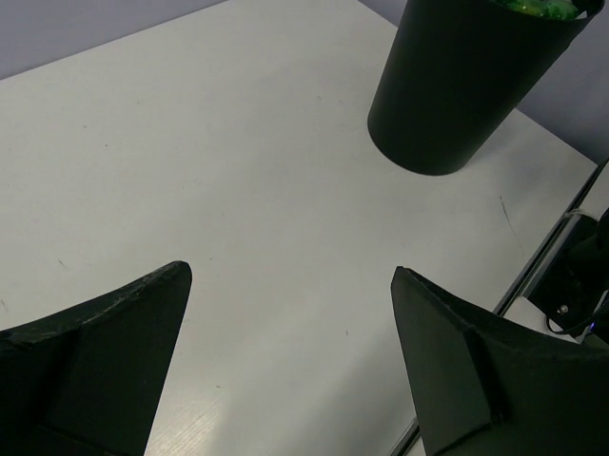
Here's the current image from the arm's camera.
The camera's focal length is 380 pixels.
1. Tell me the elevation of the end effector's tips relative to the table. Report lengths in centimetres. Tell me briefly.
I'd estimate 27.3 cm.
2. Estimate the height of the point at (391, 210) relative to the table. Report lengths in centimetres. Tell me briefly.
It's 0.0 cm up.
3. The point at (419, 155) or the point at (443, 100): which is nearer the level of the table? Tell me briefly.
The point at (419, 155) is lower.
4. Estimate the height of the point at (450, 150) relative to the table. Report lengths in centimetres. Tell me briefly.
It's 6.1 cm up.
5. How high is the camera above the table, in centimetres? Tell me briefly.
It's 41.0 cm up.
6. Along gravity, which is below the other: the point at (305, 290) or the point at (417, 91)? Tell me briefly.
It's the point at (305, 290).
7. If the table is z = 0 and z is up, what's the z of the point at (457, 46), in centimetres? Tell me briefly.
Its height is 20.1 cm.
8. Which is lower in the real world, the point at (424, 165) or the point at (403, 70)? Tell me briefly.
It's the point at (424, 165).
